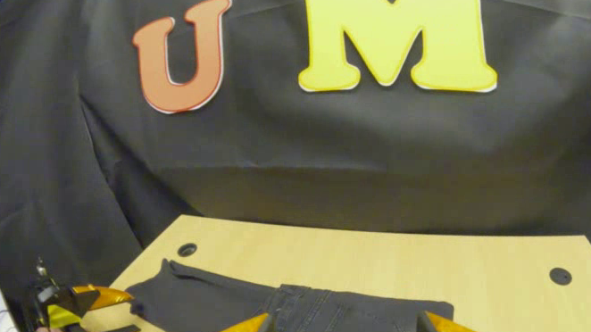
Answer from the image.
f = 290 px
### I need to know if the wooden table at (397, 258) is closer than 300 millimetres to the camera.
no

### In this picture, how far from the camera is the point at (117, 272), in millimetres?
700 millimetres

### the camera and the point at (203, 86) more than 390 millimetres apart?
yes

### Need the farther of the point at (431, 203) and the point at (277, 241) from the camera.
the point at (277, 241)

### How far is the point at (305, 268) from where the picture was taken, in millimetres?
550 millimetres

### Quick sanity check: the point at (320, 78) more than 200 millimetres out from the camera?
yes

### Find the depth of the point at (289, 279). Give it in millimetres.
525 millimetres

### Can you estimate how far the point at (320, 78) is from the wooden table at (397, 258), in millimetres?
428 millimetres

